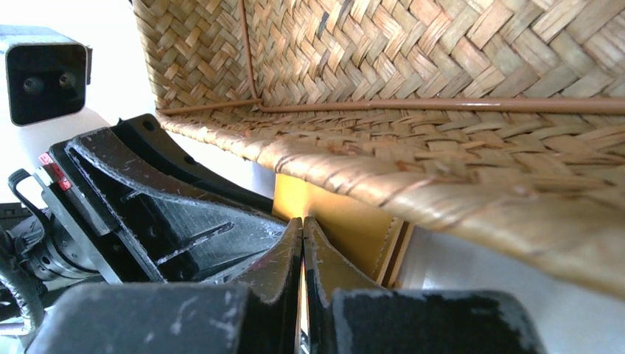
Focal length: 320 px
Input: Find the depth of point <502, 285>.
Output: Roughly 8.7 centimetres.
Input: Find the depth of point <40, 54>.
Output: Roughly 15.5 centimetres.
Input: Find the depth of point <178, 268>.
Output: Roughly 17.8 centimetres.
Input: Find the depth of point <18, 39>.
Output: Roughly 14.7 centimetres.
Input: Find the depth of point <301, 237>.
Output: Roughly 11.7 centimetres.
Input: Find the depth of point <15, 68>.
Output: Roughly 14.8 centimetres.
